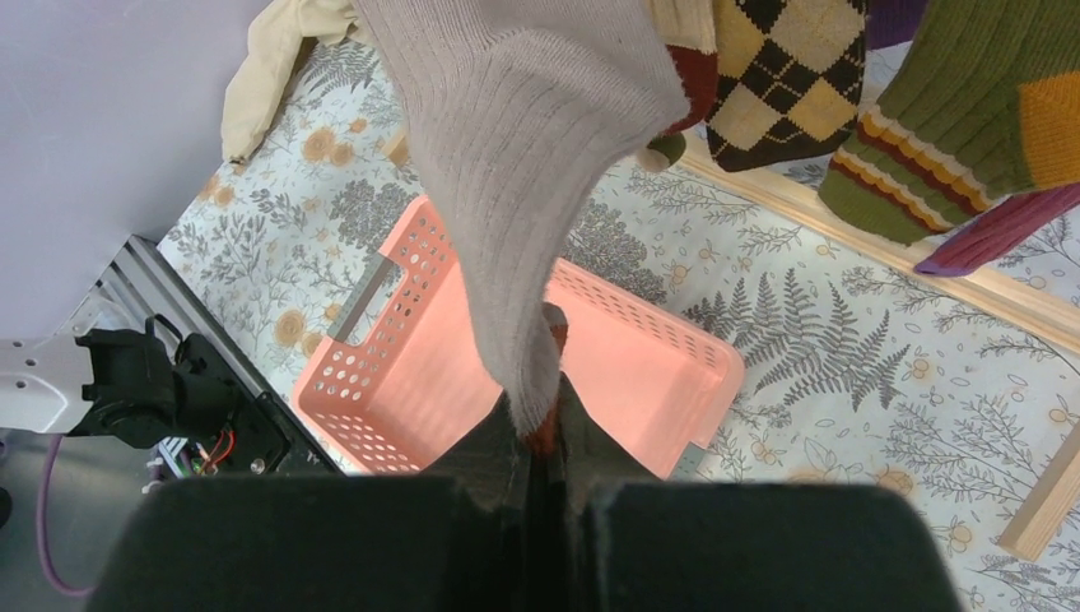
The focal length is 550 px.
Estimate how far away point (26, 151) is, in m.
0.58
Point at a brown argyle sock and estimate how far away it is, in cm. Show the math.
Pixel: (778, 77)
Opposite edges: (717, 86), (861, 86)
Size in the image = 861 - 717 = 144 px
Physical size ≈ 5.7 cm
Distance from the camera = focal length × physical size / size in the image = 550 × 5.7 / 144 = 21.8 cm
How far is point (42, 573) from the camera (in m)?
0.59
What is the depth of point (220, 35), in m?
0.66
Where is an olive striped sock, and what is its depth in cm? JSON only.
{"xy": [944, 115], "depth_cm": 20.9}
